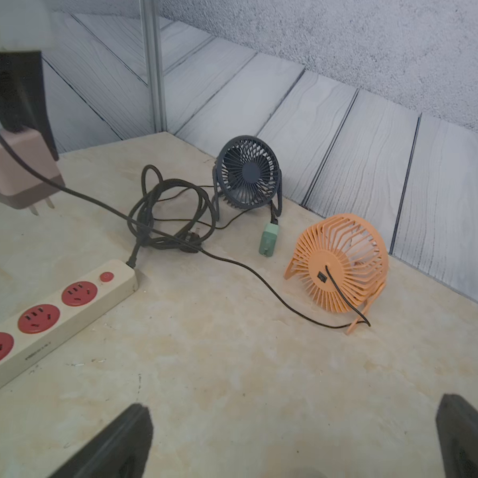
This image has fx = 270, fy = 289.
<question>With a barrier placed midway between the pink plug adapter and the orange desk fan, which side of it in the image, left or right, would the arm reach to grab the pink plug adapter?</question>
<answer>left</answer>
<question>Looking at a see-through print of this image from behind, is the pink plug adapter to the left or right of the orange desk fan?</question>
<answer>right</answer>
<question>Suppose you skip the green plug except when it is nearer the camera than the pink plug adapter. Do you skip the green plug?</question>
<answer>yes</answer>
